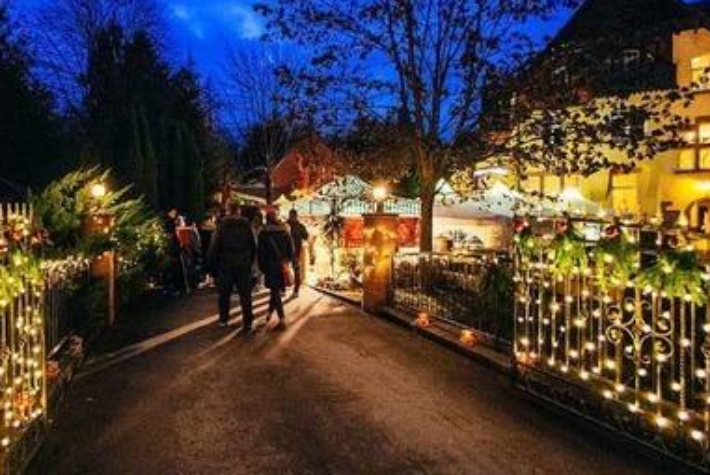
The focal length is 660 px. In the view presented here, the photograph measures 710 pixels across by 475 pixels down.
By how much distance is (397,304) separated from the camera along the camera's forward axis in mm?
10664

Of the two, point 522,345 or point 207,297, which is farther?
point 207,297

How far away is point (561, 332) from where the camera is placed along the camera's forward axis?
636 cm

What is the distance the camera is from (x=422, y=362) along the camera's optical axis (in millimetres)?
7409

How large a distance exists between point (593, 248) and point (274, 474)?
3.02 metres

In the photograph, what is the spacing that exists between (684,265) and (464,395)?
7.95 feet

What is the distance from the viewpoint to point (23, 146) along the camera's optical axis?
1565 cm

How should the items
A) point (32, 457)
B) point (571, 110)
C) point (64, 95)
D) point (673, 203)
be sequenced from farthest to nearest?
1. point (64, 95)
2. point (673, 203)
3. point (571, 110)
4. point (32, 457)

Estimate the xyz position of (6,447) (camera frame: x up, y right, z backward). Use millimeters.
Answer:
(-1334, -2218, -4149)

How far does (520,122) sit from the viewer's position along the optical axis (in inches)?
445

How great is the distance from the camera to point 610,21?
10957 millimetres

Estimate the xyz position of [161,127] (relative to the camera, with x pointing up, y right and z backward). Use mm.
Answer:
(3725, -6570, -21614)

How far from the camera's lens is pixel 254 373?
22.1 ft

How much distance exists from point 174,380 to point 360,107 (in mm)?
6916

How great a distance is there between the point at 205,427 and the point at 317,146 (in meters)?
8.62

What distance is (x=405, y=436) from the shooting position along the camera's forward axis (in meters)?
5.07

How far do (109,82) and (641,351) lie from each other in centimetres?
3145

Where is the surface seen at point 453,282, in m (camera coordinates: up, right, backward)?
(-0.60, 1.35, -9.25)

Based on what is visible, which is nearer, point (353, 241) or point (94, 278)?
point (94, 278)

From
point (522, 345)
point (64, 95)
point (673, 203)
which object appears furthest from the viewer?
point (64, 95)

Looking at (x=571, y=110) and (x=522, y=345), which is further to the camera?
(x=571, y=110)

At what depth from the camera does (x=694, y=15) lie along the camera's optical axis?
22175 millimetres

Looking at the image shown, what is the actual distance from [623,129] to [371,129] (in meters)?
4.22
